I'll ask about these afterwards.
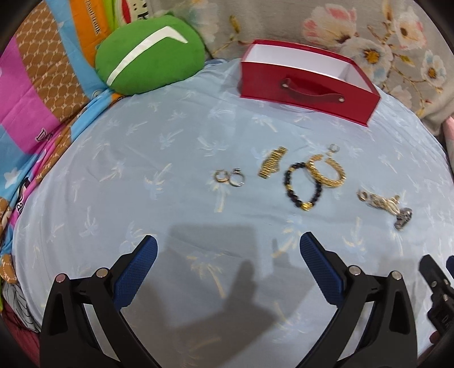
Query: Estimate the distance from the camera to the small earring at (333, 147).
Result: 25.7 centimeters
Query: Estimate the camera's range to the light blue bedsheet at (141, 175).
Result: 22.8 centimeters
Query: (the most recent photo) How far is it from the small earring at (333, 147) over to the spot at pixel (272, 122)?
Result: 12.0 centimeters
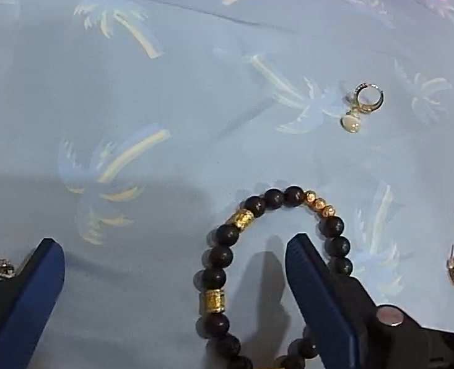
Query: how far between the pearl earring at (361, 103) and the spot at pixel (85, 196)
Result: 13.5 centimeters
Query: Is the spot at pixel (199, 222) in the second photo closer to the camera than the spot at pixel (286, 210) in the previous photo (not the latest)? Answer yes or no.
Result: Yes
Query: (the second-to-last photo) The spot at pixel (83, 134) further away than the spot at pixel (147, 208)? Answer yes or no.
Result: Yes
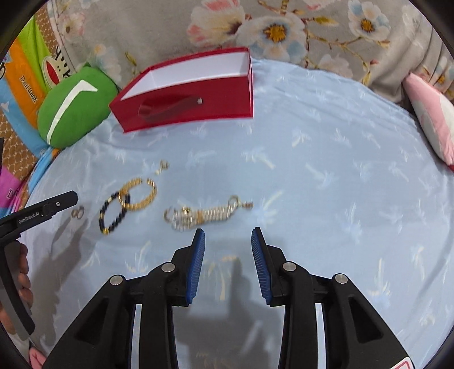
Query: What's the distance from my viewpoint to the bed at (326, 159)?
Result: 23.6 centimeters
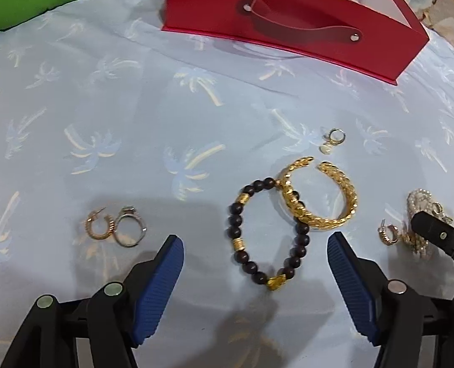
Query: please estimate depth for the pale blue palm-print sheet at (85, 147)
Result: 17.2 centimeters
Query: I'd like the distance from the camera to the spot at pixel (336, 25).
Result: 23.1 centimeters
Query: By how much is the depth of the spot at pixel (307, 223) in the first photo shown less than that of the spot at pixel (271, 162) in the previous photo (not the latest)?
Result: 6.4 centimeters
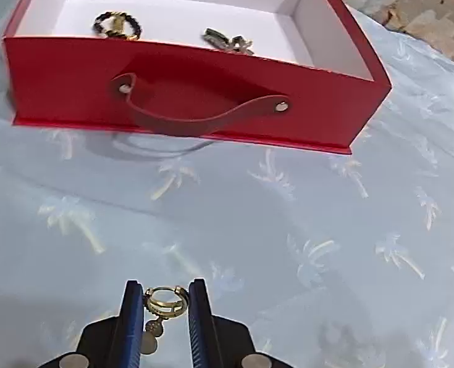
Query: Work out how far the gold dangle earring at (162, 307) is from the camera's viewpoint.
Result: 13.0 centimeters
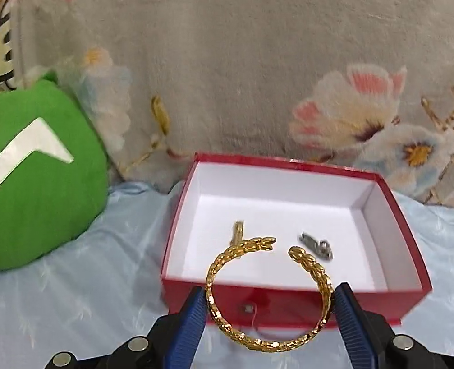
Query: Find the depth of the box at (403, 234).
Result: 34.4 centimeters
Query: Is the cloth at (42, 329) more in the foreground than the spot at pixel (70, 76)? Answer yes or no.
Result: Yes
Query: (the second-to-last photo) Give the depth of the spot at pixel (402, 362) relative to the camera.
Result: 23.6 centimeters
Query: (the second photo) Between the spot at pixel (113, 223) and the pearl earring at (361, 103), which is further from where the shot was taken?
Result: The pearl earring at (361, 103)
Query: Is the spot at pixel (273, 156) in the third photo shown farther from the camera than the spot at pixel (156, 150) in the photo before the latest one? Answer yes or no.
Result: No
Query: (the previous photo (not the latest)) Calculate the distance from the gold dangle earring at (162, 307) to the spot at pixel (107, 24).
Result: 37.3 centimeters
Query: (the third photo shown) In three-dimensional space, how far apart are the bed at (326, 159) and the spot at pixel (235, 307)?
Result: 23.4 centimeters
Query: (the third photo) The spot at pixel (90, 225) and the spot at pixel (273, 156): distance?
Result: 30.2 centimeters
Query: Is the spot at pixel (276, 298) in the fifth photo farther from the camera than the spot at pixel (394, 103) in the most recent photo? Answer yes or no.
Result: No
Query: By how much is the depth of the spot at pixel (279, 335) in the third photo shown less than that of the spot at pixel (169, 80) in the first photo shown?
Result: 32.7 centimeters
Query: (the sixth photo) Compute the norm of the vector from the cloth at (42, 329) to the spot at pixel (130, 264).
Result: 16.4 centimeters
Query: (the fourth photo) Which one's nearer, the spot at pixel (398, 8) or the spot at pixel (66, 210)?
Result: The spot at pixel (66, 210)
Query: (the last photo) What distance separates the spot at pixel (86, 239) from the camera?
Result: 41.3 centimeters
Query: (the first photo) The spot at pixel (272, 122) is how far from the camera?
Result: 29.5 centimeters
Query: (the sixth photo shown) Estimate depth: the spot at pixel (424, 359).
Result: 5.1 centimeters
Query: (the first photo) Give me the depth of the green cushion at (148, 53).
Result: 36.0 centimeters
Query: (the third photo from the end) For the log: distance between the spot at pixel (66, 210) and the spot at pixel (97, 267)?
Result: 4.4 centimeters
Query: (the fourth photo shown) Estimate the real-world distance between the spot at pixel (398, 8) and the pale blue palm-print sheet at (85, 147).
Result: 44.9 centimeters
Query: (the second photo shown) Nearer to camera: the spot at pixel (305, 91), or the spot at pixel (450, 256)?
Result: The spot at pixel (450, 256)
